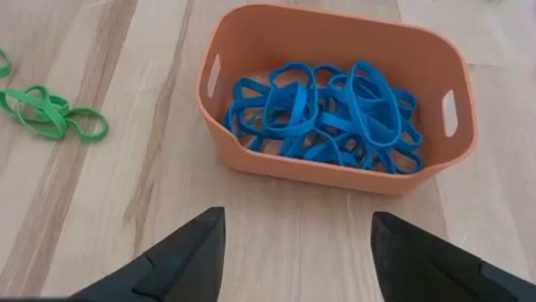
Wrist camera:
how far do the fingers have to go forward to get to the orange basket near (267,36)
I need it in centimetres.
The orange basket near (267,36): 17.4 centimetres.

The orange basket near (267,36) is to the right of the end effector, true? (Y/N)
N

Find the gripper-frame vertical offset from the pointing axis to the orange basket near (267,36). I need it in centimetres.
Move the gripper 4.4 centimetres up.

